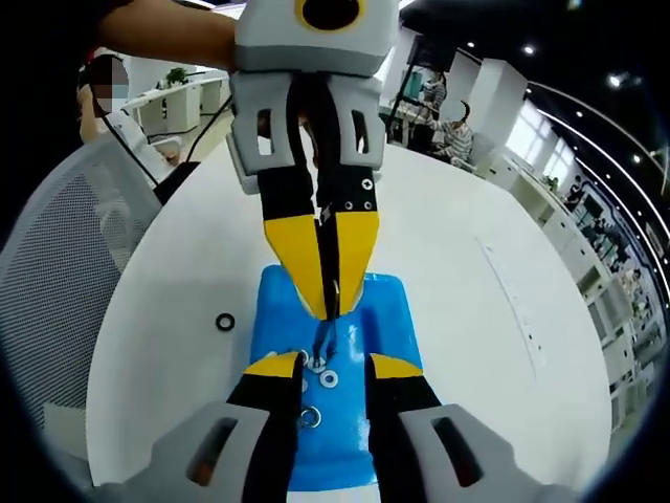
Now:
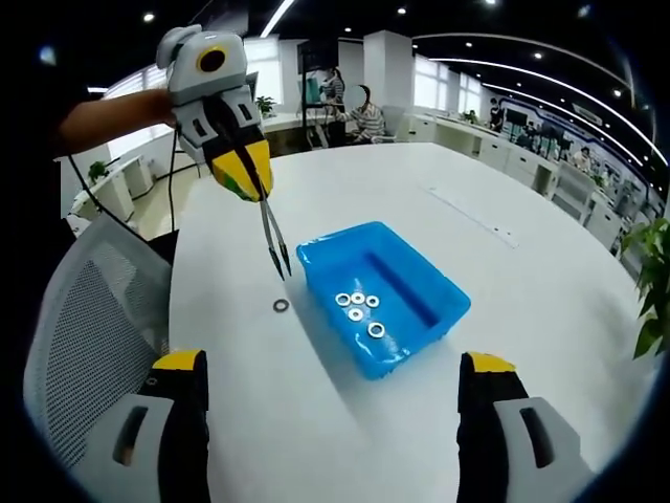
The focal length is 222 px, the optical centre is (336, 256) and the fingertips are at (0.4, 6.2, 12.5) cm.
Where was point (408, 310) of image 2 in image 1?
[361, 416]
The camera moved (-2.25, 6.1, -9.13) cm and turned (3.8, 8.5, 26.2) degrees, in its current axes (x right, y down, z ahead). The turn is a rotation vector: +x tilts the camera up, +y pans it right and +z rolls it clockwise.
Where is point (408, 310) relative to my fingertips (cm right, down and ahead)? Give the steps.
Match in image 1: (361, 416)
Lens distortion: too large to triangulate
Depth ≈ 24.3 cm
Right of the camera ≈ 8.4 cm
Down from the camera ≈ 6.3 cm
Offset = (right, down, depth) - fingertips = (8.4, 6.3, 24.3) - (0.4, 6.2, 12.5) = (8.0, 0.1, 11.8) cm
If I closed now, would that point be between the fingertips? no
